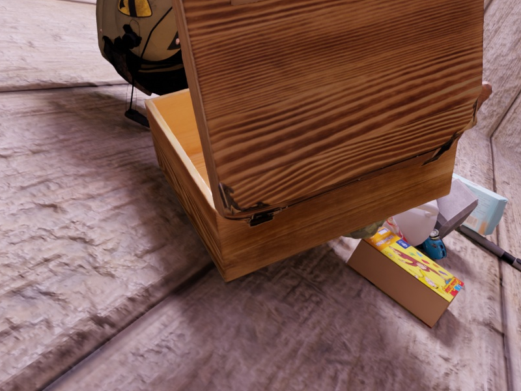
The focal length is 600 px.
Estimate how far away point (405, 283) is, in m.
0.735
